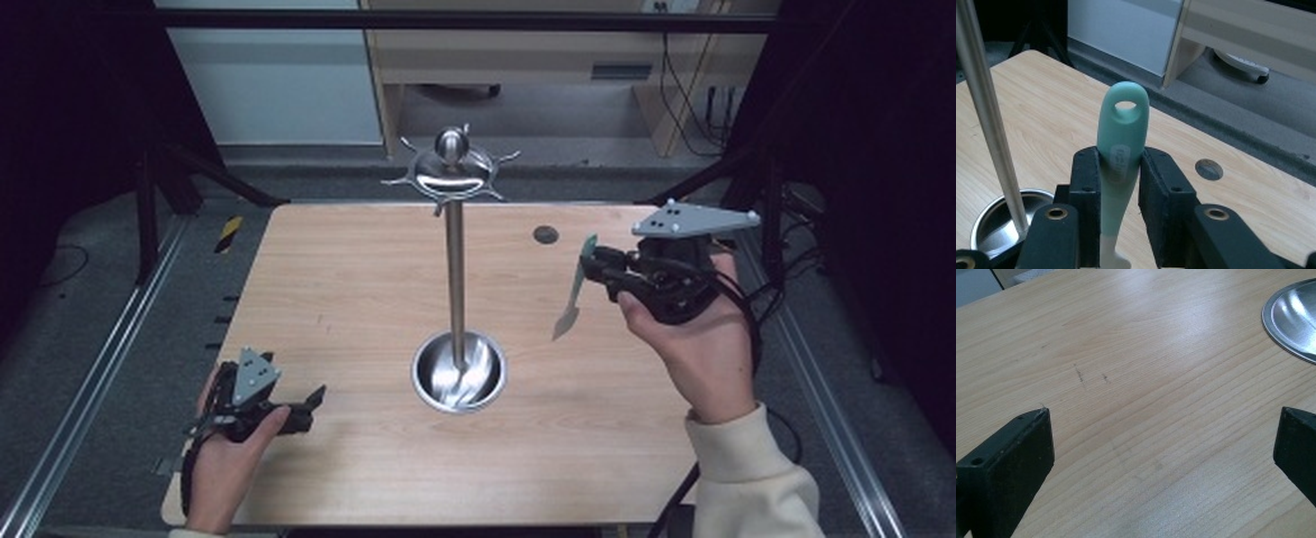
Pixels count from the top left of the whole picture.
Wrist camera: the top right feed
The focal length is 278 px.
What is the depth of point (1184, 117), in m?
1.534
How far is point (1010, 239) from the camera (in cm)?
38.6
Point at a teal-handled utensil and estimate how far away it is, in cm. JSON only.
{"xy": [1122, 119], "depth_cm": 9.4}
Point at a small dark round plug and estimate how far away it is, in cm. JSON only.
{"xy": [1208, 169], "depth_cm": 49.4}
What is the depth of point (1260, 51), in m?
1.265
